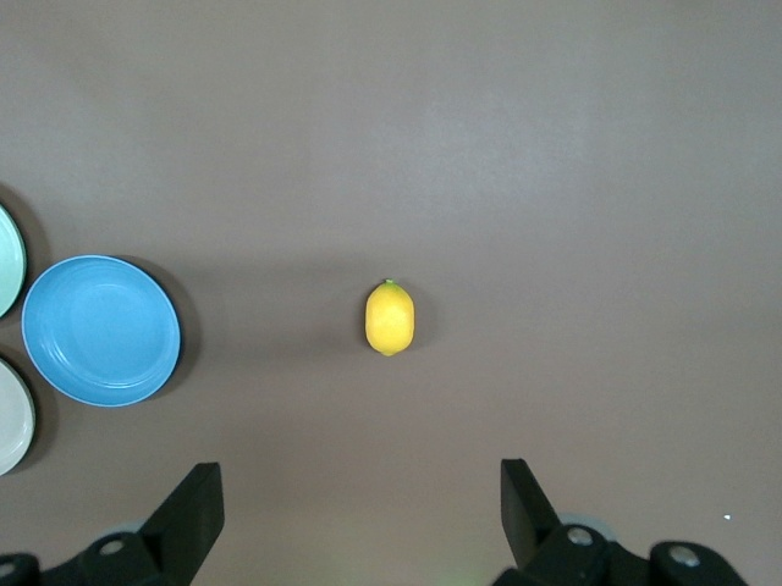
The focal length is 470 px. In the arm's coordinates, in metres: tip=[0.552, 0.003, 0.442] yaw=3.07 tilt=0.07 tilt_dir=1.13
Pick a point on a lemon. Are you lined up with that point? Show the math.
Lemon: pixel (389, 304)
Where the gripper would land: (390, 280)
Offset right in the picture ≈ -0.001 m
Offset up in the picture ≈ -0.023 m
Picture right, in the arm's axes = (cos(yaw), sin(yaw)) = (cos(3.07), sin(3.07)) = (-0.997, 0.072)
Picture up, in the arm's axes = (-sin(yaw), cos(yaw)) = (-0.072, -0.997)
Move = offset right * picture right + offset up * picture up = -0.001 * (-0.997, 0.072) + (-0.023) * (-0.072, -0.997) = (0.003, 0.023) m
Goal = tip + move = (0.552, 0.003) + (0.003, 0.023) = (0.555, 0.026) m
Length of the move = sqrt(0.003^2 + 0.023^2) = 0.023 m
Lined up (within 0.02 m)? 0.023 >= 0.02, so no
